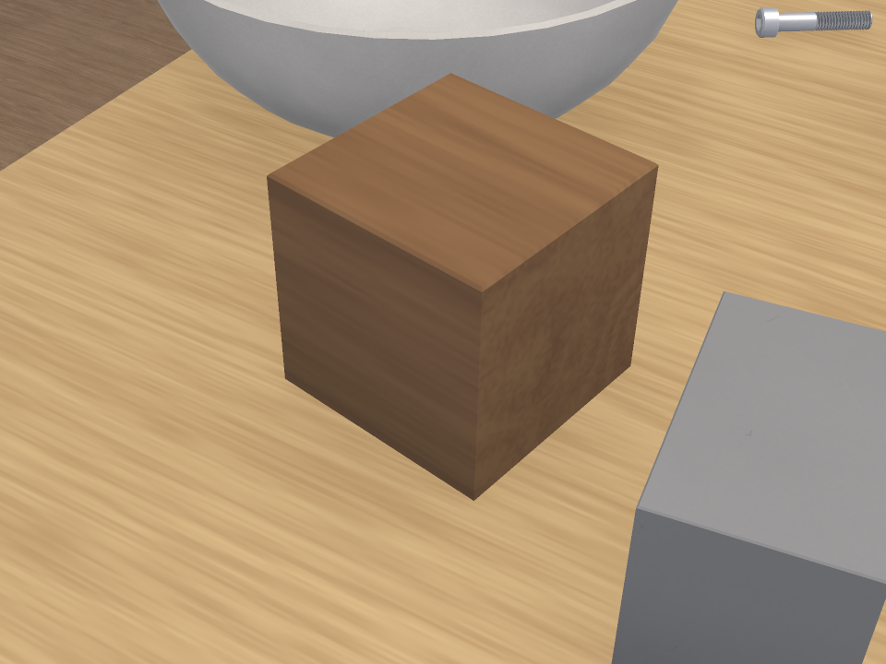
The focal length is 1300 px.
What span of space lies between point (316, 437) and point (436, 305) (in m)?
0.05

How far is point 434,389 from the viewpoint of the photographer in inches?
9.87

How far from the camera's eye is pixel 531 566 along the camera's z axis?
0.25 metres

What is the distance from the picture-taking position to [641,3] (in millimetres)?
314

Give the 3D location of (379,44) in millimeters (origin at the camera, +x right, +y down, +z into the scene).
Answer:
(-14, -65, 296)

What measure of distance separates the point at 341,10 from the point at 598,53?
0.402ft

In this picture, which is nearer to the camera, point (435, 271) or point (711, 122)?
point (435, 271)

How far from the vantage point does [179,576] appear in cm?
24.6

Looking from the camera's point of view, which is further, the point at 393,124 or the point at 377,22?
the point at 377,22

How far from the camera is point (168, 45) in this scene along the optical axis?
2.13 m

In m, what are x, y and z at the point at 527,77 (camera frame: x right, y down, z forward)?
(0.020, -0.061, 0.310)

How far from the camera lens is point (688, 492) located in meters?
0.19

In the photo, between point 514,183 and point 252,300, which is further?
point 252,300

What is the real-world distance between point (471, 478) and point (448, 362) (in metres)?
0.03

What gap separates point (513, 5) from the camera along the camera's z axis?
1.345ft

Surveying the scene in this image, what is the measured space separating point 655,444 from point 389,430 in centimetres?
5.6

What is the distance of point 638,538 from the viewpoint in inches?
7.67
